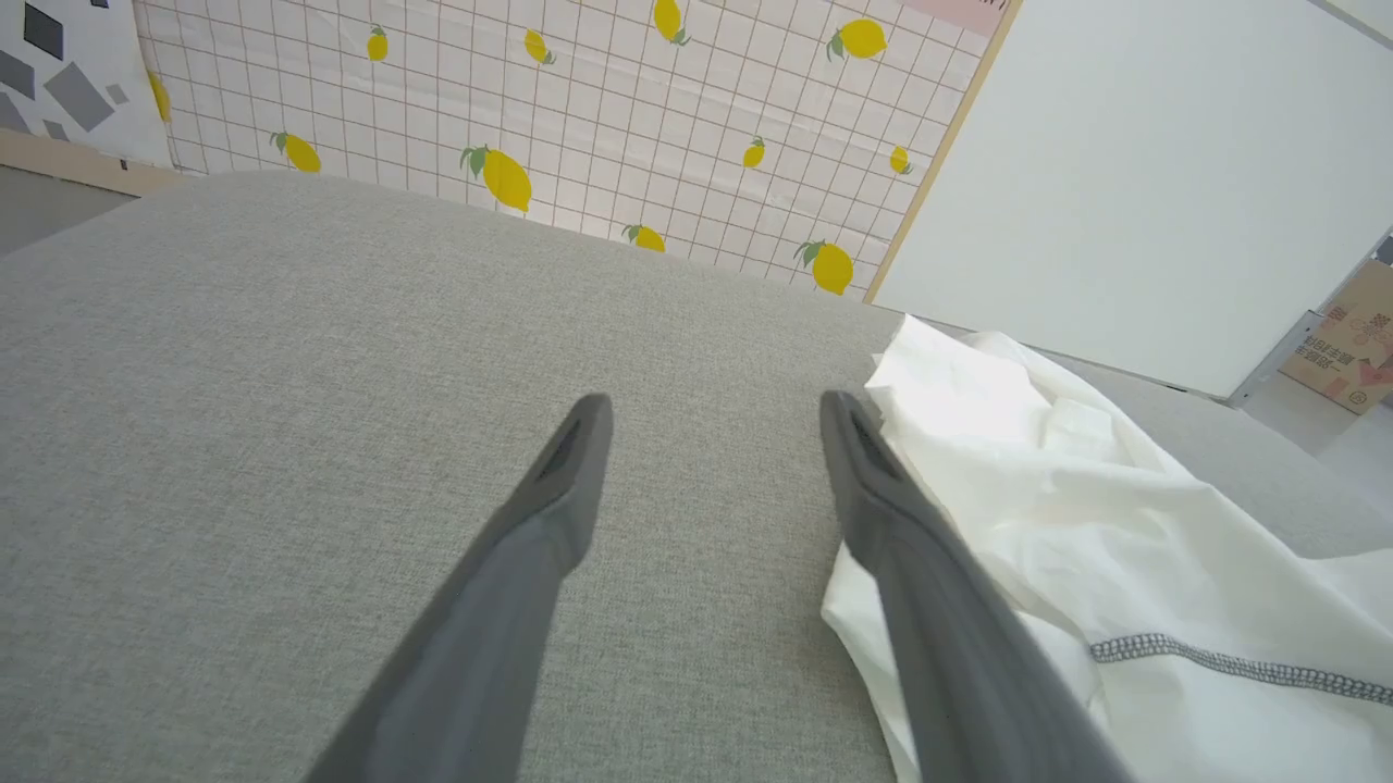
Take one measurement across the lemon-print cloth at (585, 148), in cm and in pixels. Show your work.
Physical span ≈ 126.7 cm
Endpoints: (172, 148), (937, 148)
Apparent span = 937 − 172 = 765 px
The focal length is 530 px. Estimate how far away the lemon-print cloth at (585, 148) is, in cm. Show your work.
Depth = focal length × physical span / apparent span = 530 × 126.7 / 765 = 87.8 cm
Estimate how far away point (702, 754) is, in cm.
15.4
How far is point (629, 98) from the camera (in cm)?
80.8
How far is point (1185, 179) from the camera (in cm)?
101.9
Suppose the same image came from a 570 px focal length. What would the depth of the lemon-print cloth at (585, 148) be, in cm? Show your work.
Depth = focal length × physical span / apparent span = 570 × 126.7 / 765 = 94.4 cm
